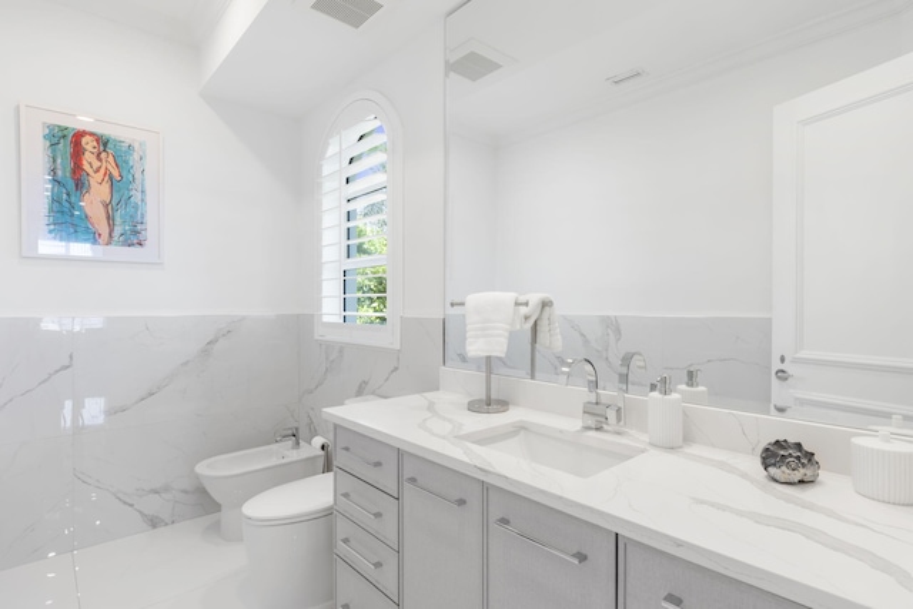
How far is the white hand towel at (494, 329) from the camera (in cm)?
159.2
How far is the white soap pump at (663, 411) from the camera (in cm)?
120.7
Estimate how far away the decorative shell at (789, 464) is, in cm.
95.7
